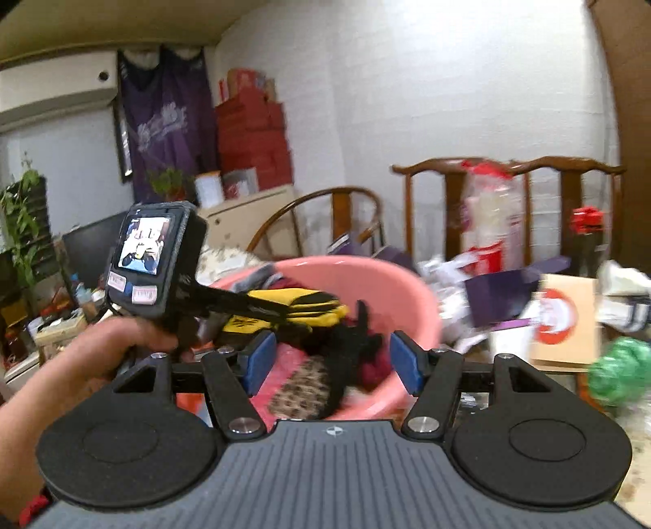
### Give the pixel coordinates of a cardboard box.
(565, 318)

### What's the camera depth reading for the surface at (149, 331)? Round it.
0.19 meters

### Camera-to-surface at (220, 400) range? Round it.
0.06 meters

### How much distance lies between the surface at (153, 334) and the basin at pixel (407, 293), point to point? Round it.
0.27 meters

